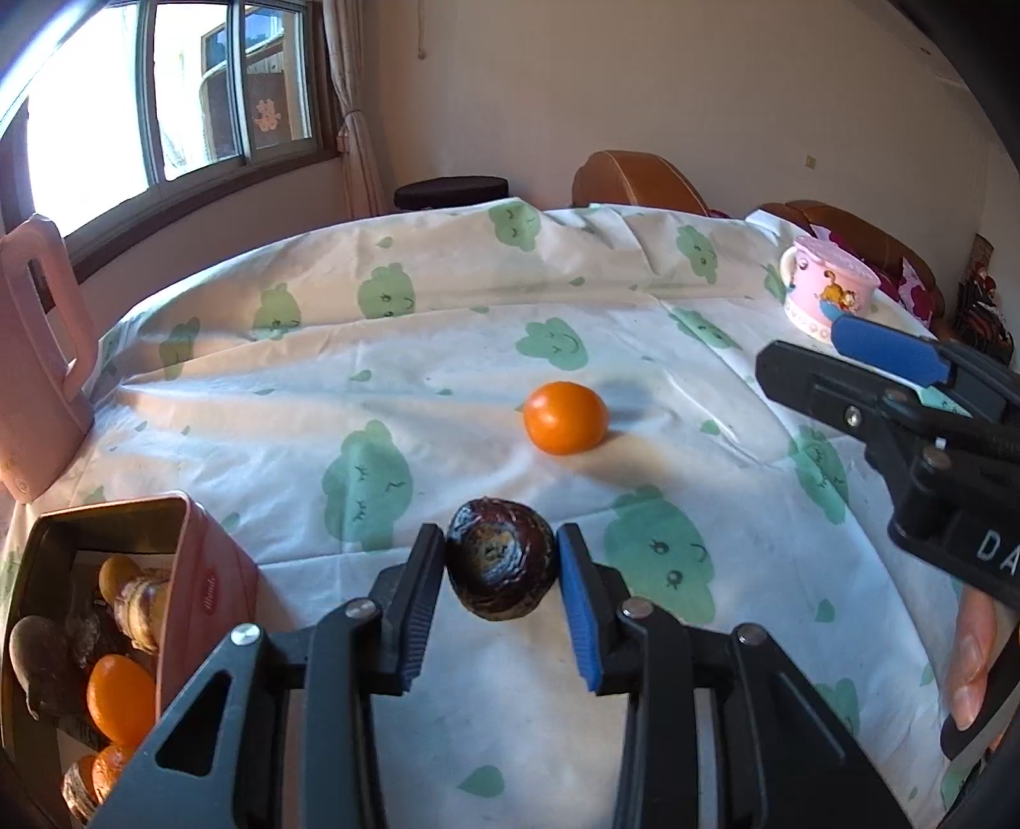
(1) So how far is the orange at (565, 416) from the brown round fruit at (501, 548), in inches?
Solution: 2.9in
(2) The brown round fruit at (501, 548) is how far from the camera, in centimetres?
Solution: 11.2cm
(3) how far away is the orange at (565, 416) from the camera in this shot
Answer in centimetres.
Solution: 16.5cm
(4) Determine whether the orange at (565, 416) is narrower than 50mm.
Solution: yep
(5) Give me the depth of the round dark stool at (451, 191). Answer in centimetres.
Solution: 159.7cm
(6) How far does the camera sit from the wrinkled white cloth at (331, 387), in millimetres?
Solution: 216mm
